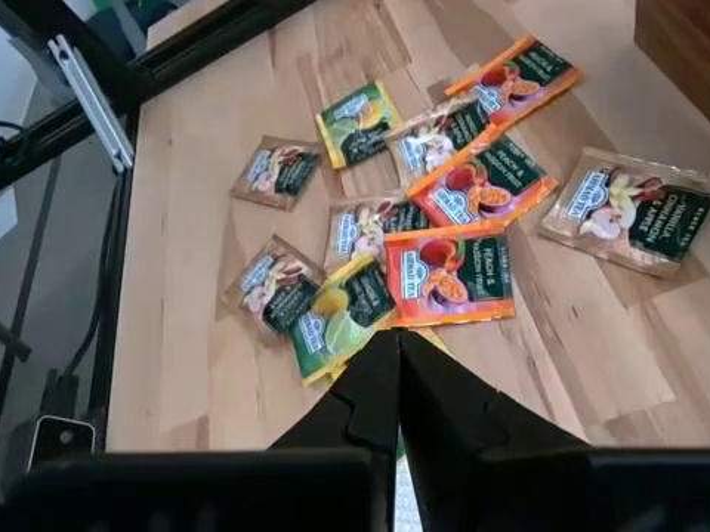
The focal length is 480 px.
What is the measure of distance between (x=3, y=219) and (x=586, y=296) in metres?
2.922

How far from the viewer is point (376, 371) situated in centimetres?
8.1

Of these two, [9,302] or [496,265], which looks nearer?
[496,265]

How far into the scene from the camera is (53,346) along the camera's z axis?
5.822ft

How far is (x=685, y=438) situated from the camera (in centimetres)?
21.0

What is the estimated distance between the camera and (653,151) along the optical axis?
0.281 meters

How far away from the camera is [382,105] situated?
0.395 m

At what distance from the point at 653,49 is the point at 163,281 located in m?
0.403

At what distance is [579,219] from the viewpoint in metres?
0.277

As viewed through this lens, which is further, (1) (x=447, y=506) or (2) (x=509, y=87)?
(2) (x=509, y=87)

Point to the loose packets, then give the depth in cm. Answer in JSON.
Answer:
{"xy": [451, 217], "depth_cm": 31.2}

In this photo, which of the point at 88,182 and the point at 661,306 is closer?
the point at 661,306

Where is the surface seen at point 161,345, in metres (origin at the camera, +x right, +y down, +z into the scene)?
(-0.152, 0.062, 0.376)

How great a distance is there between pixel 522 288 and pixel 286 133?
0.264 meters

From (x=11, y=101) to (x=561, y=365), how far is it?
3157 mm

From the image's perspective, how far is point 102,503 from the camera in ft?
0.114

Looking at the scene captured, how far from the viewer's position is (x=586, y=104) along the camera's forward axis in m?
0.315

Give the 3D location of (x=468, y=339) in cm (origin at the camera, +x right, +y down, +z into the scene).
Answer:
(6.5, 4.2, 27.3)
